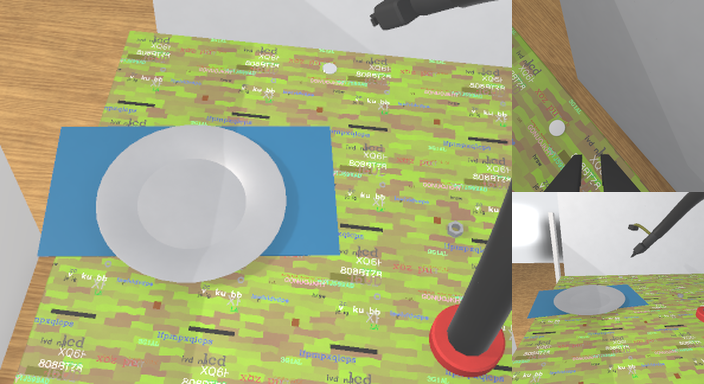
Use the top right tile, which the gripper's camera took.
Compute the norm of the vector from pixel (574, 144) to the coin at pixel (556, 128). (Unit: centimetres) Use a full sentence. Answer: Pixel (574, 144) and the coin at pixel (556, 128) are 3.4 cm apart.
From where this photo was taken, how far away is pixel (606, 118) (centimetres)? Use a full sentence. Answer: Pixel (606, 118) sits 105.0 cm from the camera.
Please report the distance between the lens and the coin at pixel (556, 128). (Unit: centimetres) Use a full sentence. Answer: The coin at pixel (556, 128) sits 24.1 cm from the camera.
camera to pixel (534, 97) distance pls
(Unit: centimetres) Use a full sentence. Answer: The range from the camera to pixel (534, 97) is 25.3 cm.
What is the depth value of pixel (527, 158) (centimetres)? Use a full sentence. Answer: Pixel (527, 158) is at a depth of 22.7 cm.
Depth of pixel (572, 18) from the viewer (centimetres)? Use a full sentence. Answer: The depth of pixel (572, 18) is 53.9 cm.
